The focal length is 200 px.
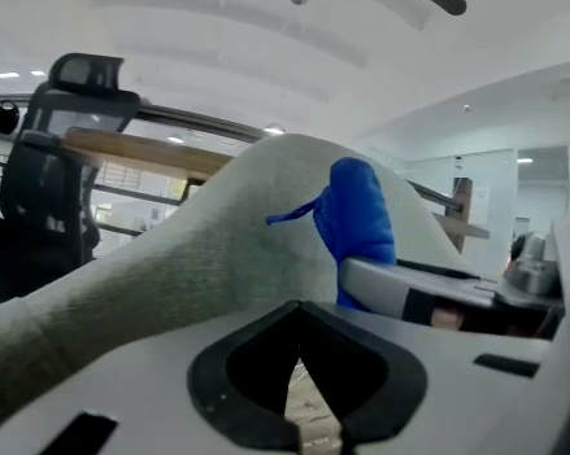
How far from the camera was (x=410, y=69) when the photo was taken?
1.83 metres

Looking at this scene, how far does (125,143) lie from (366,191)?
0.869 ft

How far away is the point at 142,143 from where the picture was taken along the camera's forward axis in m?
0.19

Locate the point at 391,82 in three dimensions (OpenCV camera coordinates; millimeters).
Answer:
(1571, -2124, 2202)

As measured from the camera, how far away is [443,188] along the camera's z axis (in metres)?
3.12

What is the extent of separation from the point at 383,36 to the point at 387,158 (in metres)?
2.54

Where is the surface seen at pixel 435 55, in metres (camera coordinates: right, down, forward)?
(1.809, -2.035, 1.445)

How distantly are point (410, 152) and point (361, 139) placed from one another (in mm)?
1482

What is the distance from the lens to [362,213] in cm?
12.9

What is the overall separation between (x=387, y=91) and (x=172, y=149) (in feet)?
10.84

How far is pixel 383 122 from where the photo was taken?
240.8cm

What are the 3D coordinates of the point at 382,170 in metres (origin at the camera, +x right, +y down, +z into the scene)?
(0.141, -0.081, 0.257)

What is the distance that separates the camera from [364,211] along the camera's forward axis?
12.9 cm

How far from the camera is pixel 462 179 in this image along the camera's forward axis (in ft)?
4.50

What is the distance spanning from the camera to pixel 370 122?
2.69m

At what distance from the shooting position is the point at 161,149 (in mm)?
198

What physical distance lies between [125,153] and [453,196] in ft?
7.07
